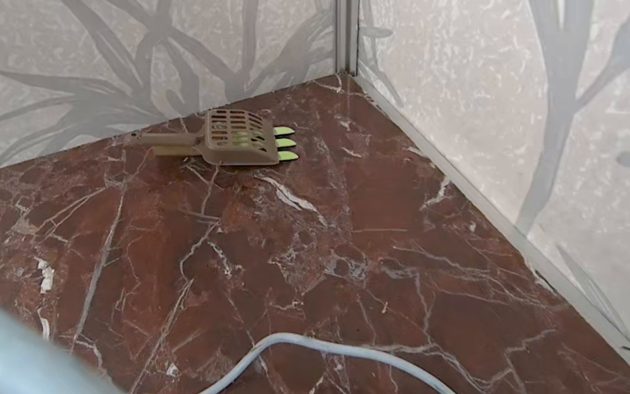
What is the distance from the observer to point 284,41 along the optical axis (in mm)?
740

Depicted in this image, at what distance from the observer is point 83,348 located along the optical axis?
17.30 inches

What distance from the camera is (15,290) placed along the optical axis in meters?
0.484

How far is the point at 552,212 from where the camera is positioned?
0.502 metres

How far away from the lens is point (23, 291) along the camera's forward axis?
48.4 centimetres

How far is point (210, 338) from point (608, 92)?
1.324ft

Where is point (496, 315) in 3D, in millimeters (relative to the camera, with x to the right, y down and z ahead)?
(167, 100, 459)

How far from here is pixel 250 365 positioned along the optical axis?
427 millimetres

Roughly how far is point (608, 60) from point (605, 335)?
233mm

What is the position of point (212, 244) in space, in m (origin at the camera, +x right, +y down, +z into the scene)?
(-0.117, 0.048, 0.523)

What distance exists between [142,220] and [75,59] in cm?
25.6

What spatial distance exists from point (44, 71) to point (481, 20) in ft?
1.862

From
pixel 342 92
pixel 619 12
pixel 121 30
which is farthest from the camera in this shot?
pixel 342 92

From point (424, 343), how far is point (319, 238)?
5.86 inches

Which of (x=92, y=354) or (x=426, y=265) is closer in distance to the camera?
(x=92, y=354)

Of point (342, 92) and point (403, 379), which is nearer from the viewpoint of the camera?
point (403, 379)

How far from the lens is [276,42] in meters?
0.736

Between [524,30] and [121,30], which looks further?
[121,30]

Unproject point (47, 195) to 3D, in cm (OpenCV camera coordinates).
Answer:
(-34.6, -0.3, 58.3)

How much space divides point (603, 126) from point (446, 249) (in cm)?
18.1

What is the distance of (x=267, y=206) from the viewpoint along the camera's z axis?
0.559m

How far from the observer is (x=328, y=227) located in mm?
536

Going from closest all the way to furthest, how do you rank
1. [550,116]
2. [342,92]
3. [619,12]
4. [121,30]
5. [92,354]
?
[619,12] → [92,354] → [550,116] → [121,30] → [342,92]
